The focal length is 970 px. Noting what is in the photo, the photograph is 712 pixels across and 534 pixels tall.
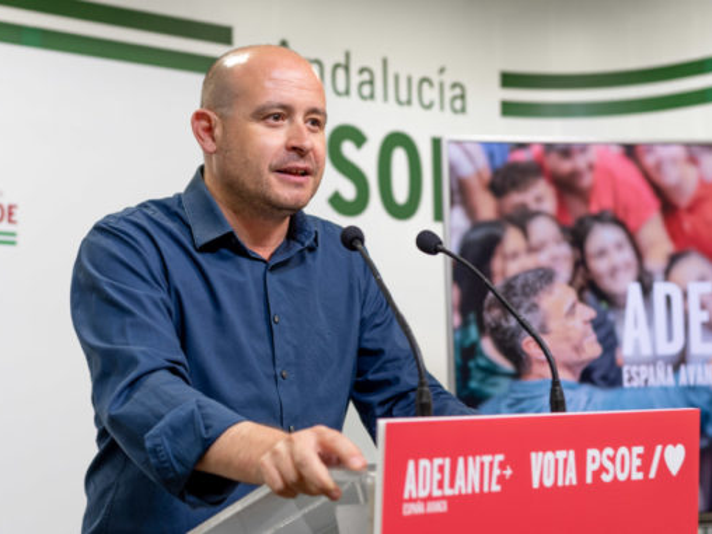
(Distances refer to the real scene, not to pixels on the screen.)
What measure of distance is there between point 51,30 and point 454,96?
5.22 feet

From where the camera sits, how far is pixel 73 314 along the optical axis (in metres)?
1.65

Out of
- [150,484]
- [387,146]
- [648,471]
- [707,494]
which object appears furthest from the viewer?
[387,146]

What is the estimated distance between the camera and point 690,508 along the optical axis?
1.15 meters

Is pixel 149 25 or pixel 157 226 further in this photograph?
pixel 149 25

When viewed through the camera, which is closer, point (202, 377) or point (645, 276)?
point (202, 377)

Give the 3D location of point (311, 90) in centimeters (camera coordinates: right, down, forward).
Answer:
(-9, -35, 194)

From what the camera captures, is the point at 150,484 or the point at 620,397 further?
the point at 620,397

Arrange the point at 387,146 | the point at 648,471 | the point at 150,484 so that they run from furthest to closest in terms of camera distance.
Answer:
the point at 387,146, the point at 150,484, the point at 648,471

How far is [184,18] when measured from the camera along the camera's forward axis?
11.2 feet

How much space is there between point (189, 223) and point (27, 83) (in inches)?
57.1

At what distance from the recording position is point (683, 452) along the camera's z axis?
113 centimetres

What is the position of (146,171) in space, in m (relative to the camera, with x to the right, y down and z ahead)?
(-0.70, -0.32, 3.28)

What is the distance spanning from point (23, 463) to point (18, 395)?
205 millimetres

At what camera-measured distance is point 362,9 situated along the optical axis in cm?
380

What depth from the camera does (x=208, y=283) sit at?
184 centimetres

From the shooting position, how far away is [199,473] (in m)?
1.24

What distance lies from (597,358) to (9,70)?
79.2 inches

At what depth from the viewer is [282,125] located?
6.35 ft

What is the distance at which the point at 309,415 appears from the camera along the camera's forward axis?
1.89 metres

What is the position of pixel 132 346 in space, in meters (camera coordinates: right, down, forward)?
(-0.33, 0.12, 1.43)

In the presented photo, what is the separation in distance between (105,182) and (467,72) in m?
1.58

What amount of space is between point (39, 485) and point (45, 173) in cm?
97
